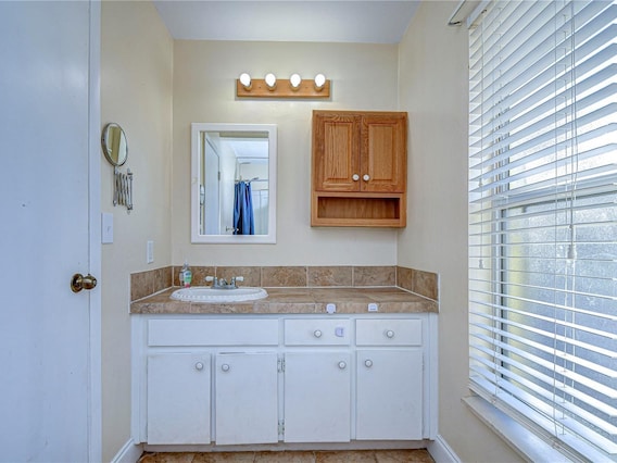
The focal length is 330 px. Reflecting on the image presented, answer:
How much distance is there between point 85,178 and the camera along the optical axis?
127 centimetres

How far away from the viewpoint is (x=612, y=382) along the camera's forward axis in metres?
0.90

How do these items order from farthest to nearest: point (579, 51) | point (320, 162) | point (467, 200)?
point (320, 162) > point (467, 200) > point (579, 51)

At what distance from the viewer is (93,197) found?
131 centimetres

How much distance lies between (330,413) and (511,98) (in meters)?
1.62

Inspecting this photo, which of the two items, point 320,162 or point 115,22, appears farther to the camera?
point 320,162

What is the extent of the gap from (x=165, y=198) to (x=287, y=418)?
4.86 feet

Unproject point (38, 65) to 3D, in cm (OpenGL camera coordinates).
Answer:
(-83, 51, -102)

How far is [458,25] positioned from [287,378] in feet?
6.17

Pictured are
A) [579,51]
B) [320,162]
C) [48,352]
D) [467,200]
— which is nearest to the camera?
[579,51]

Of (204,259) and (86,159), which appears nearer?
(86,159)

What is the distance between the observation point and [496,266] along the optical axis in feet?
4.47

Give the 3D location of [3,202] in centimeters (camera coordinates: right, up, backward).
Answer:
(-84, 8, -91)

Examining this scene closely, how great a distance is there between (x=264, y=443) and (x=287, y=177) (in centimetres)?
157

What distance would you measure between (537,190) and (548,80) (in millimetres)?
340

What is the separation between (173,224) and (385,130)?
5.00 feet

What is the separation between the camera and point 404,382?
1752 mm

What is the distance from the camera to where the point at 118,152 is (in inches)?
59.0

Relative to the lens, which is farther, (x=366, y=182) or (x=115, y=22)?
(x=366, y=182)

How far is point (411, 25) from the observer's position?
6.92 ft

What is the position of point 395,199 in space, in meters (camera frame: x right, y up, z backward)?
(0.59, 0.22, -2.25)

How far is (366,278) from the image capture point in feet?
7.51

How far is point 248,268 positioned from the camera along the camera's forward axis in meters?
2.24
